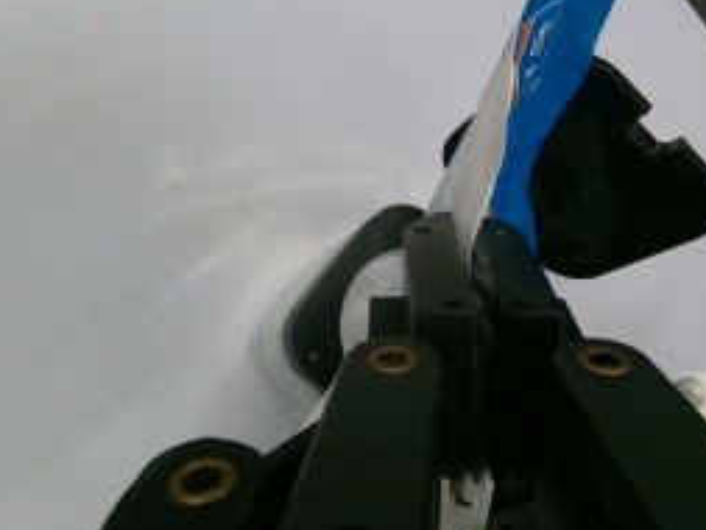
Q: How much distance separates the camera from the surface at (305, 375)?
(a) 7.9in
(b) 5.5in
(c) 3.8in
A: a
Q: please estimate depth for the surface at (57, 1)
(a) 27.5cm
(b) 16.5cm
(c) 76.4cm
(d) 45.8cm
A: a
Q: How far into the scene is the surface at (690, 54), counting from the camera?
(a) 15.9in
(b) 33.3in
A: a
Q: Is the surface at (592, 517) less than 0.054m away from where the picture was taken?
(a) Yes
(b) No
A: b
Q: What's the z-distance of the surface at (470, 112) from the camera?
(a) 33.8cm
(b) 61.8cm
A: a
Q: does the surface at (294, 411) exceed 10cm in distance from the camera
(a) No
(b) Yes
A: b
